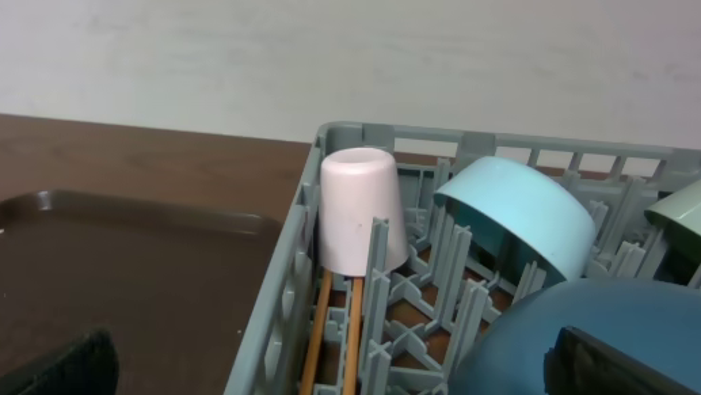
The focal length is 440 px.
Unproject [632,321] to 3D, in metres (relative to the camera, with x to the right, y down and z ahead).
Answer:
(0.120, 0.053, 0.192)

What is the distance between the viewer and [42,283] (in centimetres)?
33.9

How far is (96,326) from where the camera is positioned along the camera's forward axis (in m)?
0.31

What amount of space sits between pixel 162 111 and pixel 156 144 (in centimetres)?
6.4

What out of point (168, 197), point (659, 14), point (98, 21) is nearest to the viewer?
point (168, 197)

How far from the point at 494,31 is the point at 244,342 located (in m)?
0.49

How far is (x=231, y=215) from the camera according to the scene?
1.412 feet

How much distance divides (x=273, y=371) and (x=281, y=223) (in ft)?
0.81

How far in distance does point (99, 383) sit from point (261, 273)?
0.948 ft

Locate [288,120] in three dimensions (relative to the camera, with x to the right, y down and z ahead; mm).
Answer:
(-88, -108, 617)

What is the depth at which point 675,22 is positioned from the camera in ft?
1.71

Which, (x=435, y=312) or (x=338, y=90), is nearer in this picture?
(x=435, y=312)

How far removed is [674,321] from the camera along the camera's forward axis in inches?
7.58

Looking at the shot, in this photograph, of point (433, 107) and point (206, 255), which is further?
point (433, 107)

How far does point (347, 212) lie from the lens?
1.069 feet

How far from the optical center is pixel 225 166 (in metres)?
0.55

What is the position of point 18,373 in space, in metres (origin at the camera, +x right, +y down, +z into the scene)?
(-0.053, 0.028, 0.067)

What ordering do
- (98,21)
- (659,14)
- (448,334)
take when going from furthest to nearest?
(98,21) → (659,14) → (448,334)

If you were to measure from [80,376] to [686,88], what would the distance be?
677mm

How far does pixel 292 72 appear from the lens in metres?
0.58

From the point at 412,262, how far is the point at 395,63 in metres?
0.29

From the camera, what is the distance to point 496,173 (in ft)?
1.01
